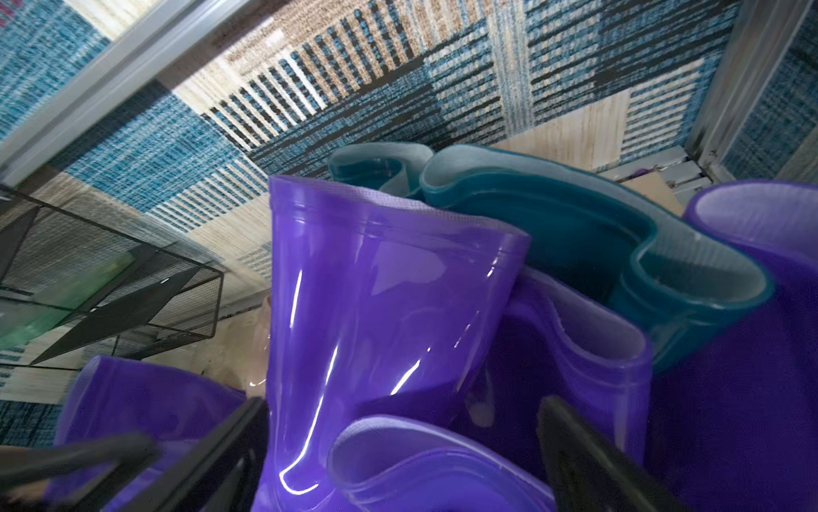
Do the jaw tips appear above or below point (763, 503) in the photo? above
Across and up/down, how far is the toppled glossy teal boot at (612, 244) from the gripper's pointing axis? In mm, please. 104 mm right and 27 mm up
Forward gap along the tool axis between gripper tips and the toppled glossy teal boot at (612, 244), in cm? 7.0 cm
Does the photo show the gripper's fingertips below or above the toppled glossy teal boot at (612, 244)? below
